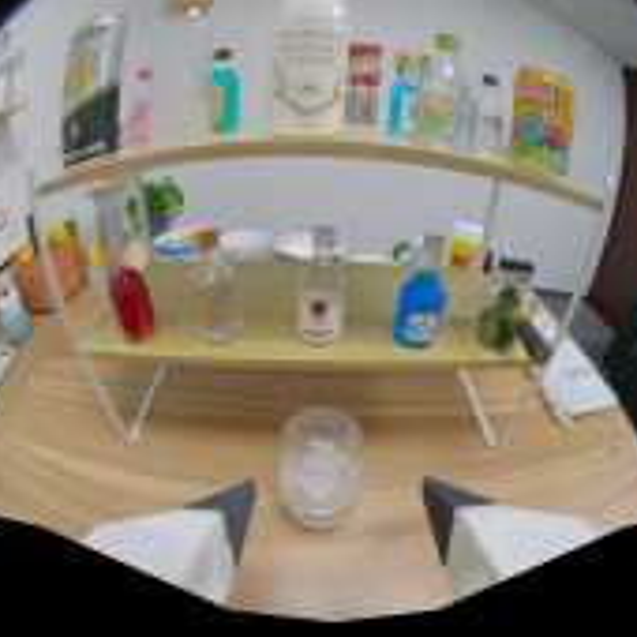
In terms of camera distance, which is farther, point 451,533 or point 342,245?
point 342,245

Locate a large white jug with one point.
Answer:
(309,46)

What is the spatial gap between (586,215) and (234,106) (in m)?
2.874

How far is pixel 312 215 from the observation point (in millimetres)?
2002

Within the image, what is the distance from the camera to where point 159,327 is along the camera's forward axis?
298 millimetres

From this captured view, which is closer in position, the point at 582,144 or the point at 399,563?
the point at 399,563

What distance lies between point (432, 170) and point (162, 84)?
201.1 cm

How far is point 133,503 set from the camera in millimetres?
282

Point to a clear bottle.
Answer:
[215, 297]

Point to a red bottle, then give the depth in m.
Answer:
[133, 290], 0.250 m

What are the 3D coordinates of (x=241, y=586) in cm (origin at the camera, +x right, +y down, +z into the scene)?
(-7.7, 25.2, 22.4)

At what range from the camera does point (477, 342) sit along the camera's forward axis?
29.1 centimetres

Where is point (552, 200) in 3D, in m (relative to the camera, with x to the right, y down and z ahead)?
(1.740, -0.910, 1.869)

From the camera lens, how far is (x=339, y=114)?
7.24 inches

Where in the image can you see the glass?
[320, 466]

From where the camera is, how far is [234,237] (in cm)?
68.5

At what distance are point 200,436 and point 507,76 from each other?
243.8 centimetres

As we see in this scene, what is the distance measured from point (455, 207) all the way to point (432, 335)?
2.009 meters

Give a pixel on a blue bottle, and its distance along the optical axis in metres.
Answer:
(421,305), 0.257 metres

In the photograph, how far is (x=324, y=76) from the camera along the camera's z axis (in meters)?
0.162

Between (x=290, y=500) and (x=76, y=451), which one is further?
(x=76, y=451)

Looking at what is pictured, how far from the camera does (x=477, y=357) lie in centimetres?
27.3

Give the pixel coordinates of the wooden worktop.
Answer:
(140, 451)
